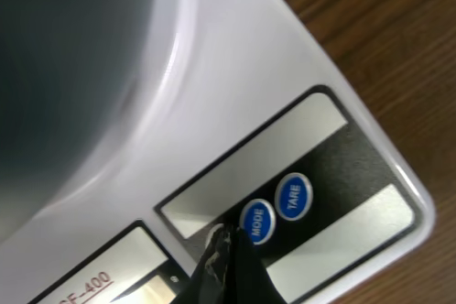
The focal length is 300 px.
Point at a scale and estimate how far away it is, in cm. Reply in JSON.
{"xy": [250, 121], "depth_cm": 9.3}
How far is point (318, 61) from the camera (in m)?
0.090
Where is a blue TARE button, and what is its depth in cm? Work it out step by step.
Pixel: (295, 188)
Edge pixels: (293, 173), (293, 220)
Apparent size = 220 - 173 = 47 px
True size ~ 1.5 cm
Depth = focal length * true size / apparent size = 300 * 1.5 / 47 = 9.6 cm
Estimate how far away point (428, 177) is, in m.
0.106
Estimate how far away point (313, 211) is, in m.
0.095
